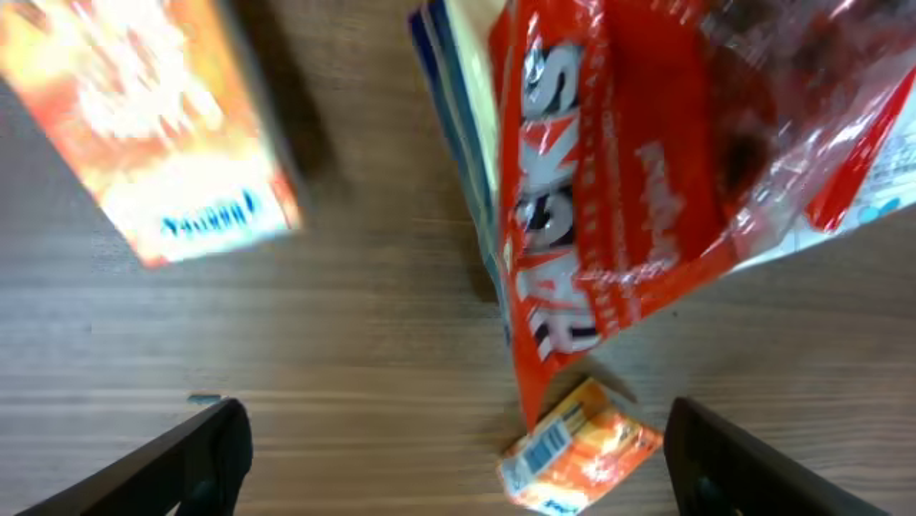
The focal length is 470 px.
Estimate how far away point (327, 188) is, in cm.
16.2
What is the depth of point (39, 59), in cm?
10.6
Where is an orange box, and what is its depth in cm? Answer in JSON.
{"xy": [590, 445], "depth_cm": 22.0}
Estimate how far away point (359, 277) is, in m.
0.182
